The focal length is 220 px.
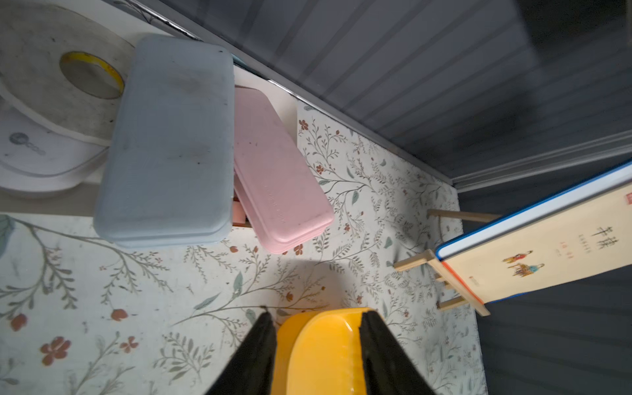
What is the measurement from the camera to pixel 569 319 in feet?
1.689

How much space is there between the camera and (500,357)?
1.947 feet

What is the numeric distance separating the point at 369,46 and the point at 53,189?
38.9cm

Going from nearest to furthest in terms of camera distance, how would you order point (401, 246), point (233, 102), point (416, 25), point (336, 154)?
point (233, 102) → point (416, 25) → point (336, 154) → point (401, 246)

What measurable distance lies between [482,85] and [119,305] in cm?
57.7

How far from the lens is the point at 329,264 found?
0.347m

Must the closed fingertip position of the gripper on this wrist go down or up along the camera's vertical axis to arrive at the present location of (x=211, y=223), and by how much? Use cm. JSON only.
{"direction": "up", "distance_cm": 3.2}

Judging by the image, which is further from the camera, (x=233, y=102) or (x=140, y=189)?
(x=233, y=102)

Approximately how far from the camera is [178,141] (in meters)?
0.183

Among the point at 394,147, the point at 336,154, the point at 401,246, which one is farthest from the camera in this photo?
the point at 394,147

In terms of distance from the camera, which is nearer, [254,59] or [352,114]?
[254,59]

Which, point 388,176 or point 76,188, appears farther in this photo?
point 388,176

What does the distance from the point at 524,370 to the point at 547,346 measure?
0.265 feet

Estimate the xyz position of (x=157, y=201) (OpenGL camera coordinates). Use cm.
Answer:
(-11.5, -0.3, -16.1)

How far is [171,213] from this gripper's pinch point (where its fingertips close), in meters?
0.129

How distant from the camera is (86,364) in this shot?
177 mm

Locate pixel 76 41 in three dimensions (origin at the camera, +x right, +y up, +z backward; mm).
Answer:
(-205, 126, -191)

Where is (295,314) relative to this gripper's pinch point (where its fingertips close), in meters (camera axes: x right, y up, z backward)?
(-0.025, -0.088, -0.184)

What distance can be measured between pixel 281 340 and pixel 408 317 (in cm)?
29.7

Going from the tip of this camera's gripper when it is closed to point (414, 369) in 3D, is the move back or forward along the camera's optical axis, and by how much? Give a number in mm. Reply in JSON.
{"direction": "back", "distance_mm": 31}

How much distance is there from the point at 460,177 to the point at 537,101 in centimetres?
33.1

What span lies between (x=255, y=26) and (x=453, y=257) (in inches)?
18.18

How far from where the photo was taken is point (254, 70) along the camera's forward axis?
339 mm

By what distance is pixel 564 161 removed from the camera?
0.562 metres

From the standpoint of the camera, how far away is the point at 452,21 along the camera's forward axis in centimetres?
29.7

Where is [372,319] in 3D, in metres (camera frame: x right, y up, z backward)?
(0.023, -0.044, -0.086)

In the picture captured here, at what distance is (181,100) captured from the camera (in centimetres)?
19.9
